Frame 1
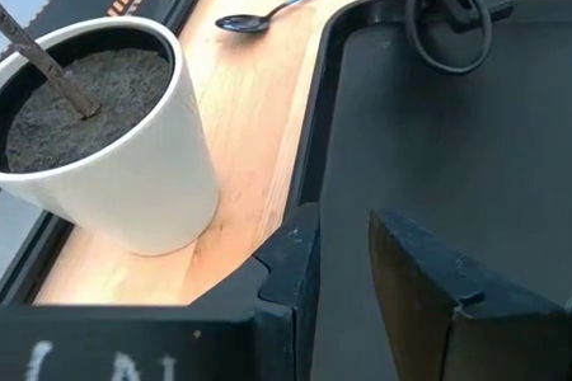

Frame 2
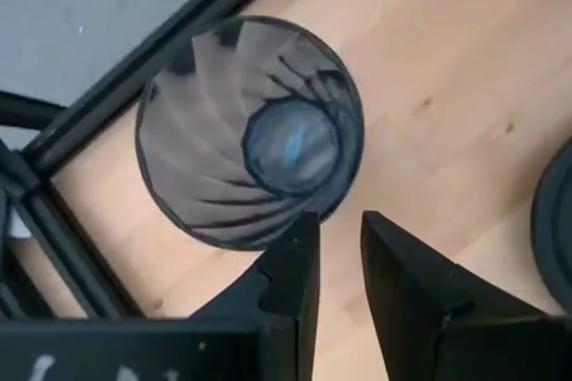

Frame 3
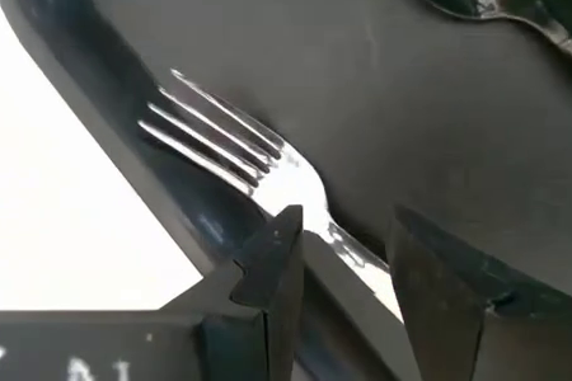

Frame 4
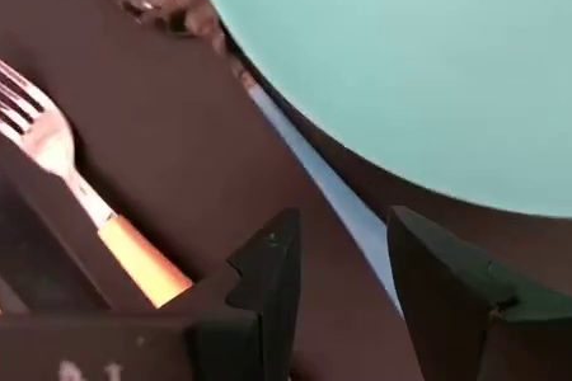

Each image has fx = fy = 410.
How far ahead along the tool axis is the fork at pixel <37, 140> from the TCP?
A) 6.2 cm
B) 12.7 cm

A)

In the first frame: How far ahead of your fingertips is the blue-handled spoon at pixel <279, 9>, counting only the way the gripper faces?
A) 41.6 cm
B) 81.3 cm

A)

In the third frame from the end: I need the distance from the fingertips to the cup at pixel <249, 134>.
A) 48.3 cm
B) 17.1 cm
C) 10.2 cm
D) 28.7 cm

B)

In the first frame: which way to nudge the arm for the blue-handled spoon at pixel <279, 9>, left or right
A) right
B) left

B)

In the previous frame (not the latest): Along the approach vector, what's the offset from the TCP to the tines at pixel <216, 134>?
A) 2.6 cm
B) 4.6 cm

B)

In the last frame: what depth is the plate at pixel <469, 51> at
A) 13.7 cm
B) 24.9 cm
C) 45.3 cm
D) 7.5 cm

A)

